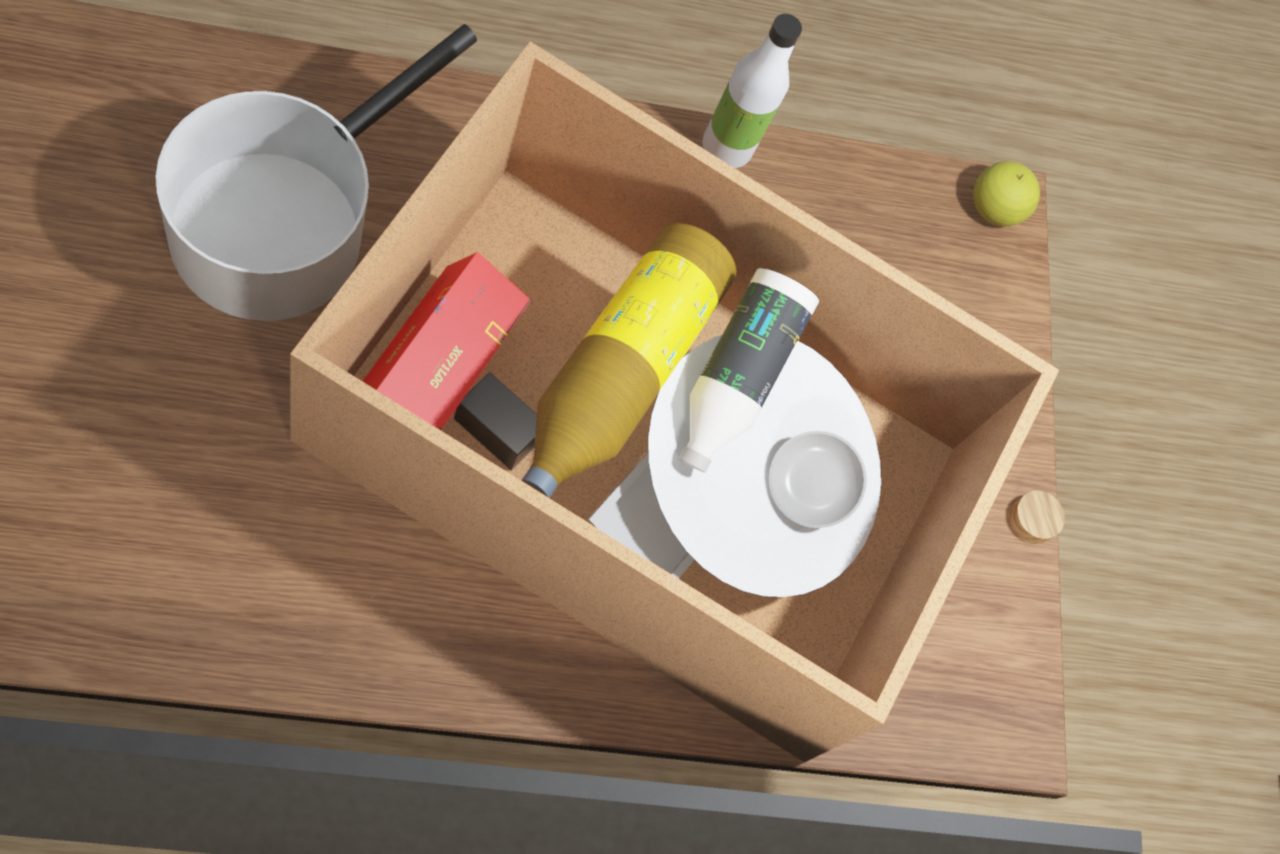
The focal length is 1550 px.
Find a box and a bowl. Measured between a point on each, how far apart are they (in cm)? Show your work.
Box: at (448, 339), depth: about 151.1 cm
Bowl: at (817, 479), depth: about 154.3 cm
Difference in the image plane: about 38.9 cm
Depth difference = 154.3 - 151.1 = 3.2 cm
Total distance = sqrt(difference in the image plane^2 + depth difference^2) = sqrt(38.9^2 + 3.2^2) = 39.0 cm
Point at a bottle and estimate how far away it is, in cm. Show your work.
Pixel: (752, 95)
Edges: (732, 76), (781, 100)
Size in the image = sqrt((781 - 732)^2 + (100 - 76)^2) = 55 px
True size: about 5.8 cm
Distance from the camera = focal length * true size / size in the image = 1550 * 5.8 / 55 = 163.5 cm
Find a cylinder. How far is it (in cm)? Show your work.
Pixel: (1037, 517)
Edges: (1015, 533), (1058, 502)
Size in the image = sqrt((1058 - 1015)^2 + (533 - 502)^2) = 53 px
True size: about 6.0 cm
Distance from the camera = focal length * true size / size in the image = 1550 * 6.0 / 53 = 175.5 cm
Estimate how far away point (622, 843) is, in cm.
163.5
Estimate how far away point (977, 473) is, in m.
1.492
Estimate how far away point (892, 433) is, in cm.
167.2
